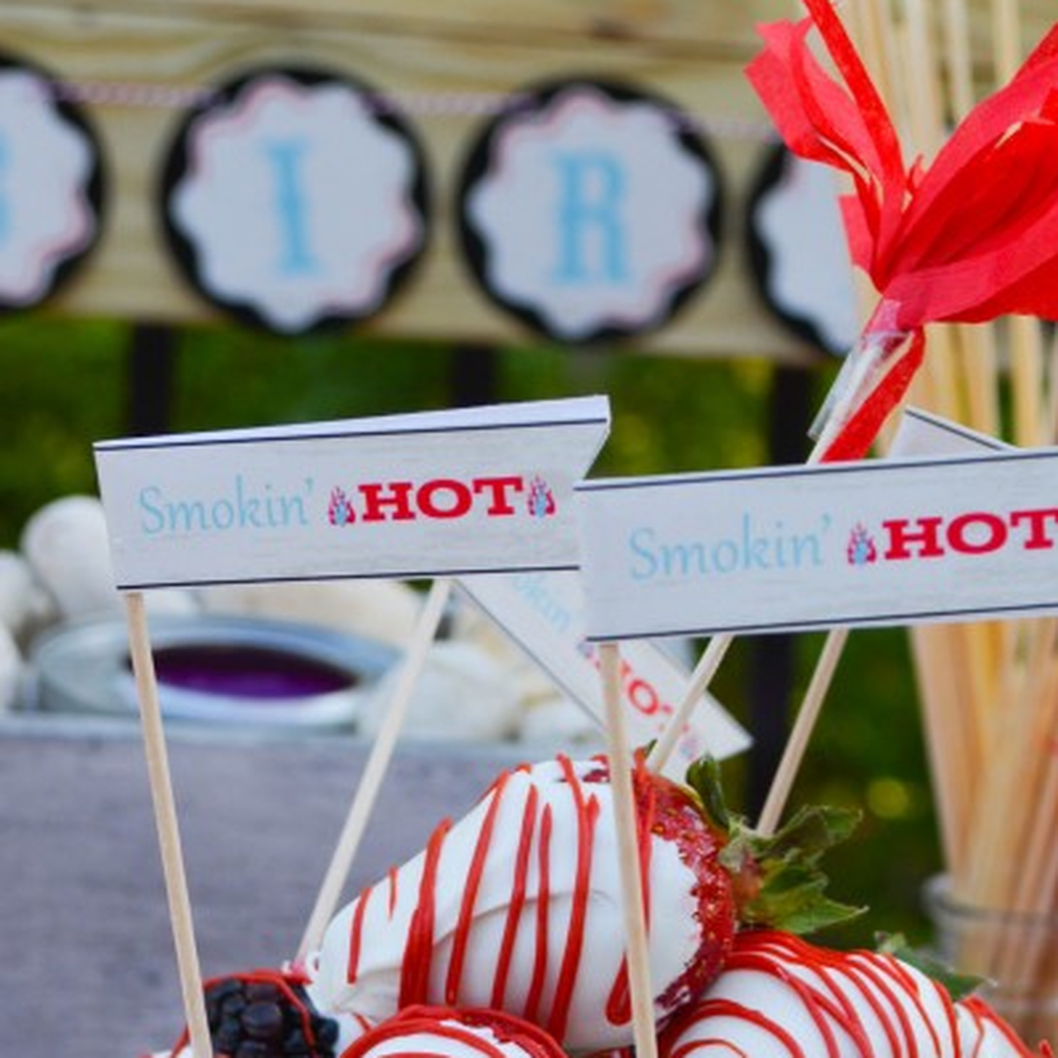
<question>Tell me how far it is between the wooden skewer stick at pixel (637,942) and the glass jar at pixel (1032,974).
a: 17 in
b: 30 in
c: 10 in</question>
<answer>a</answer>
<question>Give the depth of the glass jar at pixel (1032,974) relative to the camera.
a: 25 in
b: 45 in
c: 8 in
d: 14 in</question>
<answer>b</answer>
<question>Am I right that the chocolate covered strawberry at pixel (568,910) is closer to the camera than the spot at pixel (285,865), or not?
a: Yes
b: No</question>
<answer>a</answer>
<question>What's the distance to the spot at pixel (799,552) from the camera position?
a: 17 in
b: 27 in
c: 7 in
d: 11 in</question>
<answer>b</answer>
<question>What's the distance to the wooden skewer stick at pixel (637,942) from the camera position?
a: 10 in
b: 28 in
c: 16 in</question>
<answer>b</answer>
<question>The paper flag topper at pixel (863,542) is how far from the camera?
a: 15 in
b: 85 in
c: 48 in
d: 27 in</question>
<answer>d</answer>
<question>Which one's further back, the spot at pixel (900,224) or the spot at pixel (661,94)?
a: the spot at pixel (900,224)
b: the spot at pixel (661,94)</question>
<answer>b</answer>
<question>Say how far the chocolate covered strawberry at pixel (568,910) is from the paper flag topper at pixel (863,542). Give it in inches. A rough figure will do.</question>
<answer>3 in</answer>
